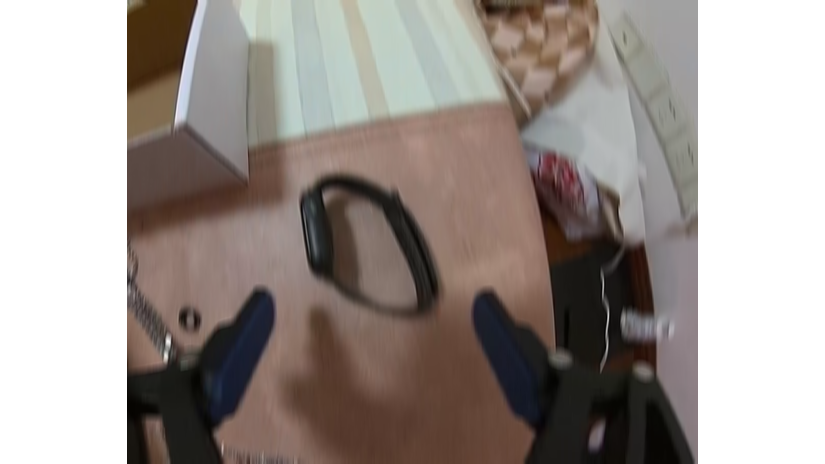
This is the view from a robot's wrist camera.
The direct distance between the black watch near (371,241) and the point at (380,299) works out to 3 centimetres.
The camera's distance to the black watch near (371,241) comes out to 16 centimetres.
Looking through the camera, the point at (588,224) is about 55 centimetres away.
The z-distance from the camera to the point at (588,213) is 50 centimetres.
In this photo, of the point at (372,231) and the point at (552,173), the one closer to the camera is the point at (372,231).
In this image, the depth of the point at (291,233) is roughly 15 centimetres.
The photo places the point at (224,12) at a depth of 13 centimetres.
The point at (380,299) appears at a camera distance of 15 centimetres.
